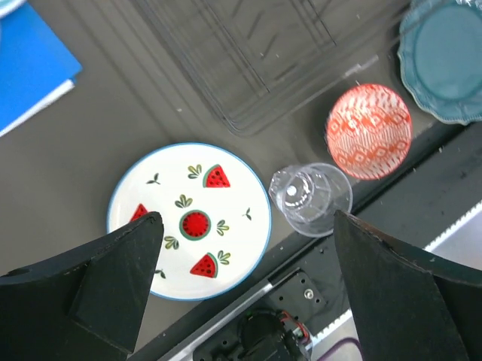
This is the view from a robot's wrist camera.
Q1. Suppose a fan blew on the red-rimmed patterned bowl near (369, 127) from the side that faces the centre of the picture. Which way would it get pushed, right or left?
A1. right

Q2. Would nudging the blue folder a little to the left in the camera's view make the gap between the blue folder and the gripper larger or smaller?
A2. larger

